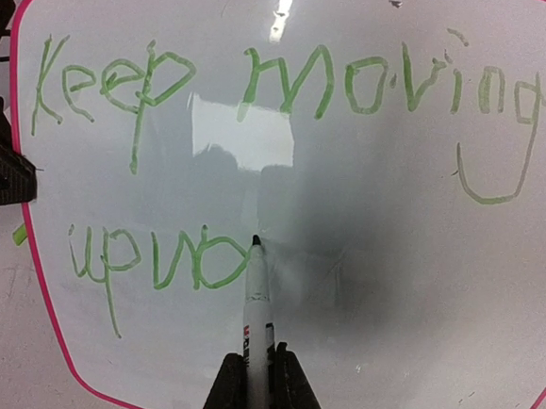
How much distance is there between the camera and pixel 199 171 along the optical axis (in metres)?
0.13

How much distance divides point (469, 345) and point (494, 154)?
0.328 feet

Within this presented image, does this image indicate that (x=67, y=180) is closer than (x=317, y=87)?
No

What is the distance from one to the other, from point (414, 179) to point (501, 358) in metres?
0.13

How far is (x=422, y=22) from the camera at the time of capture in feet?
0.32

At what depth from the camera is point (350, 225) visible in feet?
0.42

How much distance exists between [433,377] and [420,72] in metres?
0.16

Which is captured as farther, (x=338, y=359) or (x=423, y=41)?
(x=338, y=359)

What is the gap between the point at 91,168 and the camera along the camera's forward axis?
0.444ft

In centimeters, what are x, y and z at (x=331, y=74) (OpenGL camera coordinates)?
(2.2, 4.7, -11.0)

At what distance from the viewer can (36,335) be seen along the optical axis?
24.4 centimetres

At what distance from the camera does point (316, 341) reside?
14.9cm

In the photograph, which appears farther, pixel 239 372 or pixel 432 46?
pixel 432 46

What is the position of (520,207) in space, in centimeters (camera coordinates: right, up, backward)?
(10.9, -0.2, -11.4)

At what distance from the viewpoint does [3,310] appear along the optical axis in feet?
0.84

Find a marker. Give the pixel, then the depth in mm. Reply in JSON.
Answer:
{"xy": [256, 306], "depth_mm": 106}

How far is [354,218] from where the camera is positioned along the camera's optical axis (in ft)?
0.41

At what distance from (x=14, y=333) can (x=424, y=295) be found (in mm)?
365
